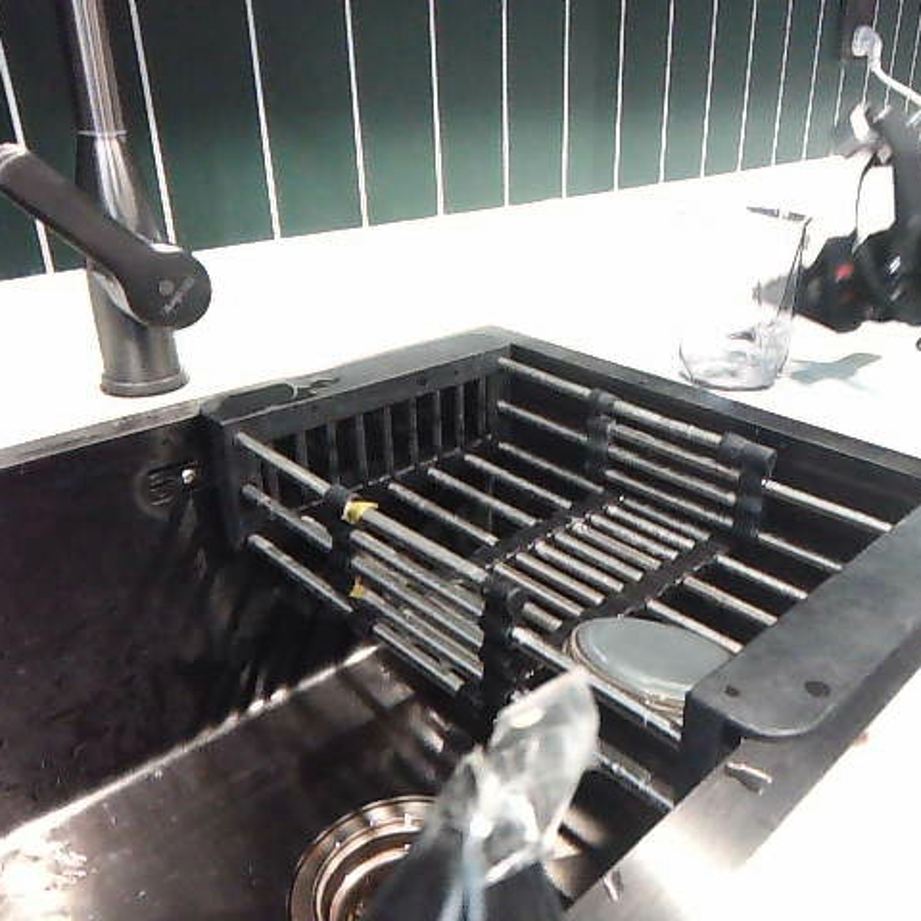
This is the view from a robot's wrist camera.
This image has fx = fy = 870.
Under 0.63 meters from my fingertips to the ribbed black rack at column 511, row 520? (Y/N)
Y

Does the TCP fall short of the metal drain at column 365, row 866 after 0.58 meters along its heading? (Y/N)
N

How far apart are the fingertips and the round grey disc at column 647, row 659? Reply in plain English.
0.286 meters from the fingertips.

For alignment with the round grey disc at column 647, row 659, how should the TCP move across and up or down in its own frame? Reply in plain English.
The sideways and vertical offset from the gripper's axis to the round grey disc at column 647, row 659 is 0.043 meters to the right and 0.175 meters down.

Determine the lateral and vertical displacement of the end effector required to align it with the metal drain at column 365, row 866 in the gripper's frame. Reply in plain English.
The sideways and vertical offset from the gripper's axis to the metal drain at column 365, row 866 is 0.097 meters to the left and 0.331 meters down.

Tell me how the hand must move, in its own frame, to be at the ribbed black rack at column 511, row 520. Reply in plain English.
Move the gripper 0.026 meters to the left, 0.207 meters down and 0.379 meters forward.

